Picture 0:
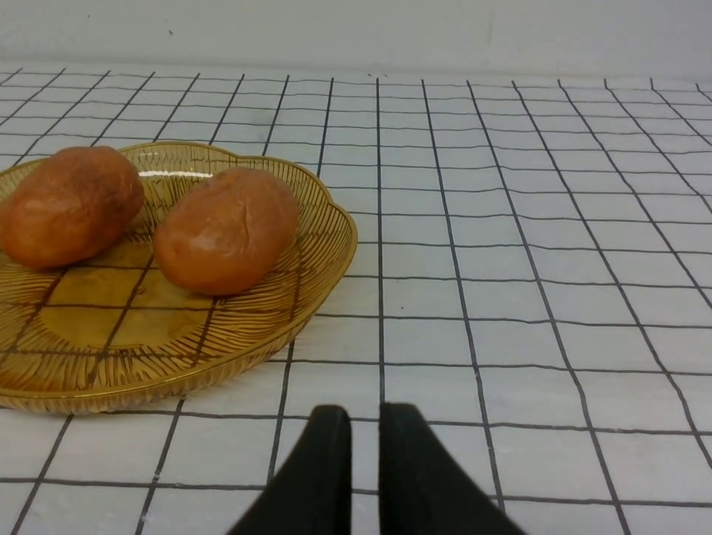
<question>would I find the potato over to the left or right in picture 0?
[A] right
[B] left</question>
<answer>[B] left</answer>
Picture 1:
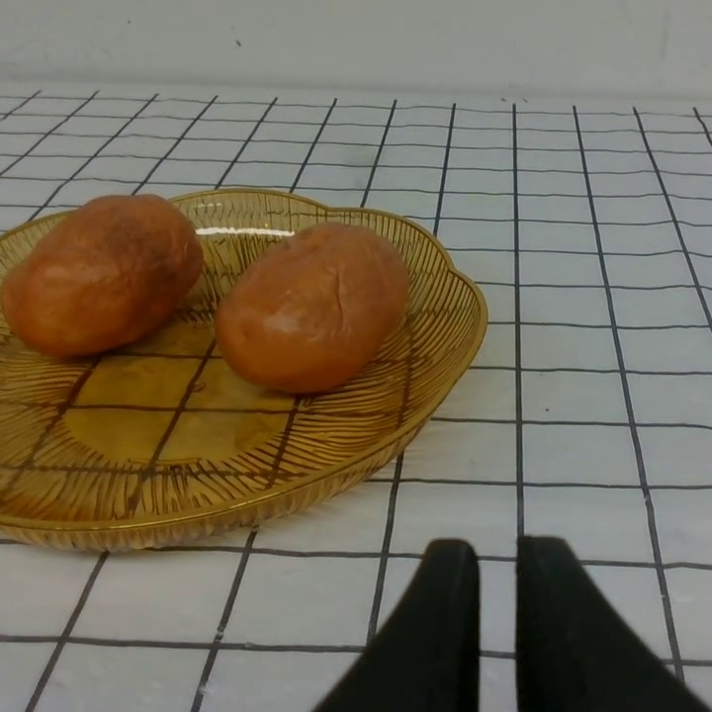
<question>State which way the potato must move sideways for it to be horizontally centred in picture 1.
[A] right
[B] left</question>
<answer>[A] right</answer>
